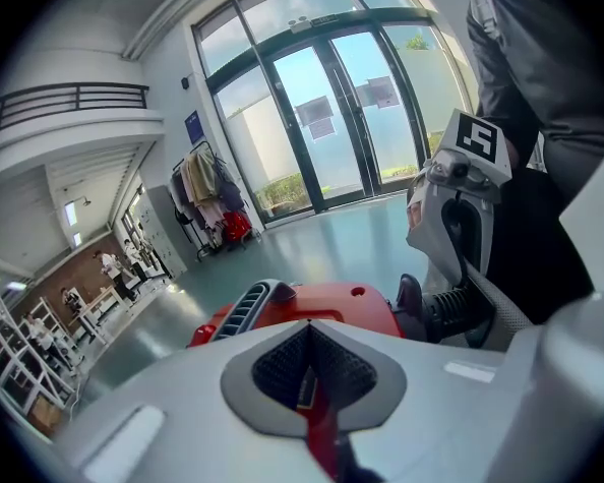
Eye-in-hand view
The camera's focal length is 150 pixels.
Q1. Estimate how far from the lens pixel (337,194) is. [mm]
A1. 1960 mm

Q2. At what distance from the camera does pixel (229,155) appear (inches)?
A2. 74.2 in

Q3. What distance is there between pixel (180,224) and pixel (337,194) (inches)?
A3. 96.6 in

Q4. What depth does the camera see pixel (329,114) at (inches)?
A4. 59.8 in

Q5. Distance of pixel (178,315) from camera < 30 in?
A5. no

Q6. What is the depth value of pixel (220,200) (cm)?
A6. 178.0 cm

